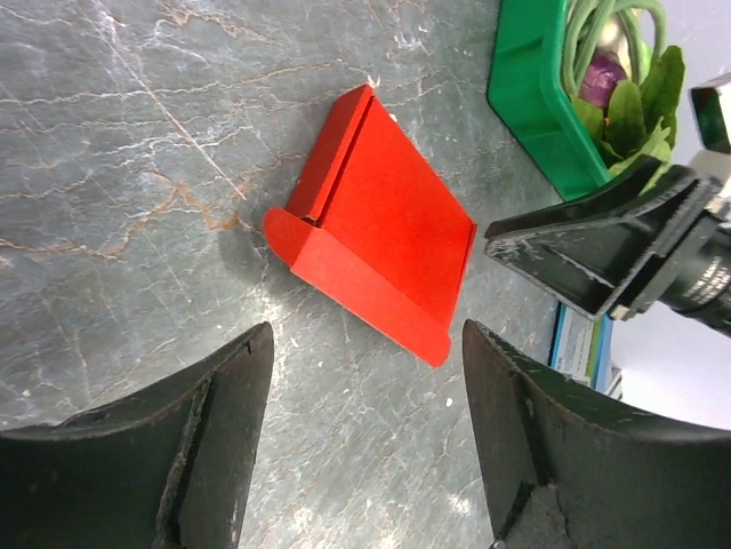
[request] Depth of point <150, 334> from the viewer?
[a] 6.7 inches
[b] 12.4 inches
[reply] a
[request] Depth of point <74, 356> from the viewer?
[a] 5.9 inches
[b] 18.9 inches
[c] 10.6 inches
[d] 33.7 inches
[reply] a
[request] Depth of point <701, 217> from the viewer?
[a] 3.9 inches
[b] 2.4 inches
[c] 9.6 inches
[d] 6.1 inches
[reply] c
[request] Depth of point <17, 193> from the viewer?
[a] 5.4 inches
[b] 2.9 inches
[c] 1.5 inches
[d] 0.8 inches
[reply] a
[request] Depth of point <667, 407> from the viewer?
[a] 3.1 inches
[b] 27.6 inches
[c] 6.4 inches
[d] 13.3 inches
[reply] b
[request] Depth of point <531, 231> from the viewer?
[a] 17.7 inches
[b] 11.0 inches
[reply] b
